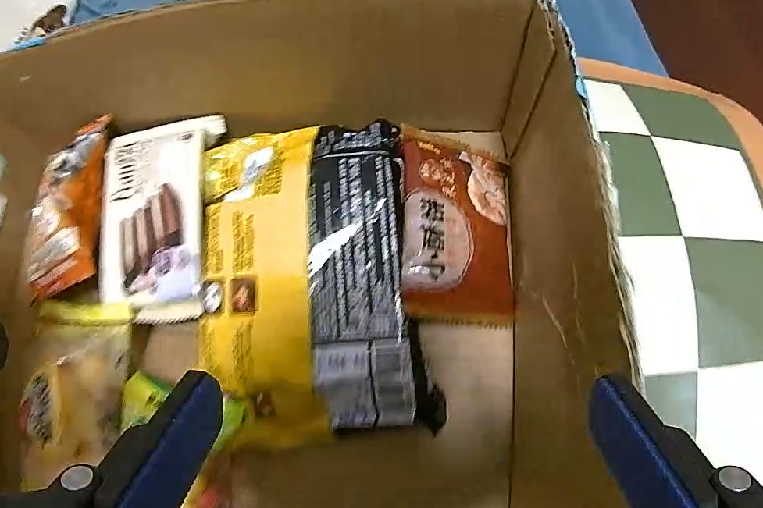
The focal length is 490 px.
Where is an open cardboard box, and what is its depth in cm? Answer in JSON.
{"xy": [563, 275], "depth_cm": 17.2}
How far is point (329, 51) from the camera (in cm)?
20.6
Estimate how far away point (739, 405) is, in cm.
19.8
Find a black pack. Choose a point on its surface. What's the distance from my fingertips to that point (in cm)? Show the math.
Where the fingertips would meet: pixel (407, 373), depth ≈ 12.9 cm
Black pack: pixel (356, 275), depth ≈ 20.0 cm
Forward = object depth - fingertip depth = 20.0 - 12.9 = 7.1 cm
Right of the fingertips ≈ -2.0 cm
Down from the fingertips ≈ -2.2 cm
Straight-line distance = √(forward² + right² + down²) = √(7.1² + (-2.0)² + (-2.2)²) = 7.7 cm
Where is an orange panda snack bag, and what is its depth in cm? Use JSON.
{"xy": [62, 219], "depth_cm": 21.1}
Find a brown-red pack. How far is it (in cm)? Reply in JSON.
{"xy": [454, 228], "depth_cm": 21.4}
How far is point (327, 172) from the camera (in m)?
0.212
